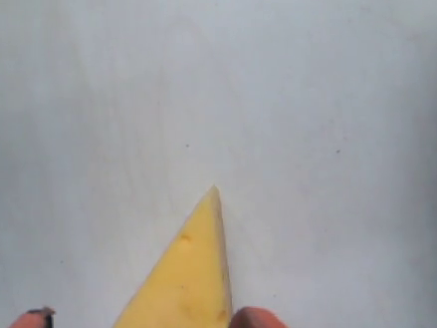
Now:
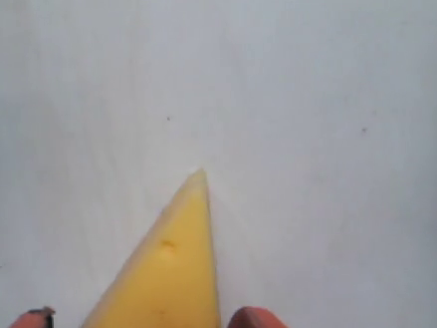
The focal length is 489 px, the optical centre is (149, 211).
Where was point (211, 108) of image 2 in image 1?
[221, 138]
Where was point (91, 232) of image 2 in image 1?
[130, 236]
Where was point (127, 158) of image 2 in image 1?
[158, 177]
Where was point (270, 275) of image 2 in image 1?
[271, 269]
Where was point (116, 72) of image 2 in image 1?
[150, 114]
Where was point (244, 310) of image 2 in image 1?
on the gripper
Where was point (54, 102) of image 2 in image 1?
[103, 137]
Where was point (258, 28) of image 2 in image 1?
[254, 79]
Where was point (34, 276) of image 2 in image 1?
[86, 272]
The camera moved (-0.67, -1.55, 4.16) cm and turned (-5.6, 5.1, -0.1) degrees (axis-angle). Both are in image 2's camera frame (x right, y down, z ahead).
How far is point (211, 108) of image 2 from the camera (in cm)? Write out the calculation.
Match in image 1: (221, 138)
Lens distortion: small
Without the rotation = (221, 138) rotated by (5.6, -5.1, 0.1) degrees = (178, 89)
Parallax in x = 178 - 211 = -33 px
Pixels from centre = 178 - 149 = 29 px
Depth = (focal length * move right - pixels from centre * move ahead) / parallax = (489 * (-0.67) - 29 * 4.16) / (-33) = (-327.63 - 120.64) / (-33) = -448.27 / (-33) = 13.6 cm
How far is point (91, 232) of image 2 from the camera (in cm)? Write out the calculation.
Match in image 1: (130, 236)
Lens distortion: small
Without the rotation = (130, 236) rotated by (5.6, -5.1, 0.1) degrees = (86, 188)
Parallax in y = 188 - 232 = -44 px
Pixels from centre = 188 - 211 = -23 px
Depth = (focal length * move down - pixels from centre * move ahead) / parallax = (489 * (-1.55) - (-23) * 4.16) / (-44) = (-757.95 - (-95.68)) / (-44) = -662.27 / (-44) = 15.1 cm
